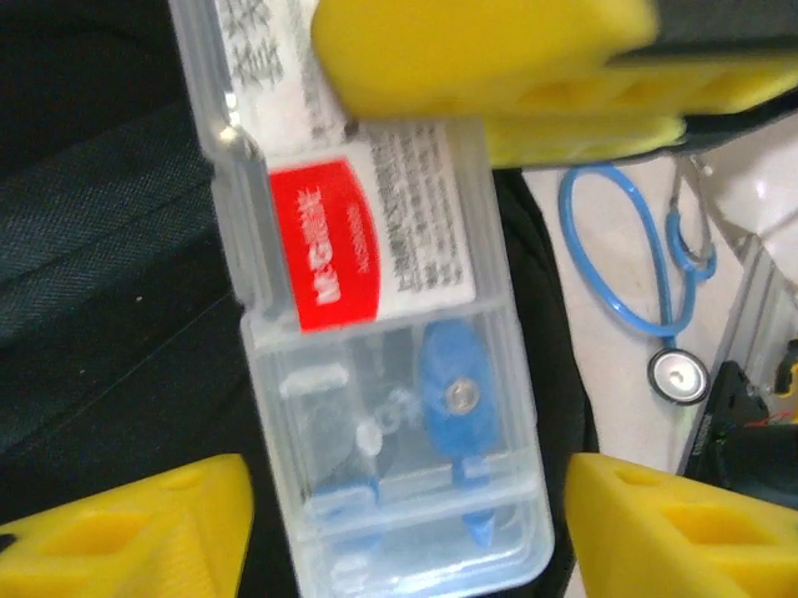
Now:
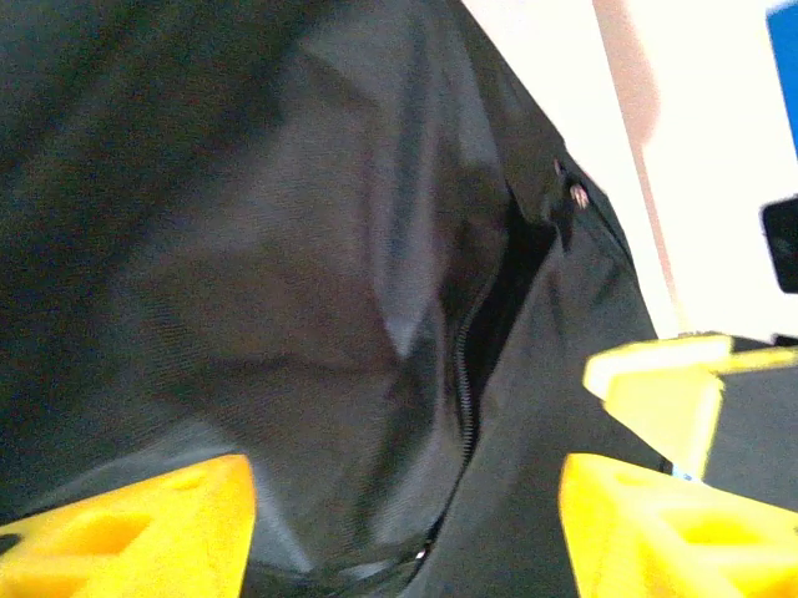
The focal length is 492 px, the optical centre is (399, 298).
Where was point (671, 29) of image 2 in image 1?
out of view
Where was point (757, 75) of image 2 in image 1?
out of view
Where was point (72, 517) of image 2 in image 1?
on the gripper
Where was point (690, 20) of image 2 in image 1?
out of view
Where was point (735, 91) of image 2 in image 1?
out of view
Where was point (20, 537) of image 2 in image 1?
on the gripper
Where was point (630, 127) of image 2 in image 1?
out of view
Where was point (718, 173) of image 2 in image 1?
out of view
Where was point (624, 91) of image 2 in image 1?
out of view
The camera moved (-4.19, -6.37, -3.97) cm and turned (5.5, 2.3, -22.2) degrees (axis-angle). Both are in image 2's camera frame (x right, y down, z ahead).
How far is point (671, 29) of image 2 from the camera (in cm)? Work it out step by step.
Match in image 1: out of view, so can't triangulate
Depth ~ 54.4 cm
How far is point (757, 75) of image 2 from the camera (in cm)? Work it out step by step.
Match in image 1: out of view, so can't triangulate
Depth ~ 50.4 cm
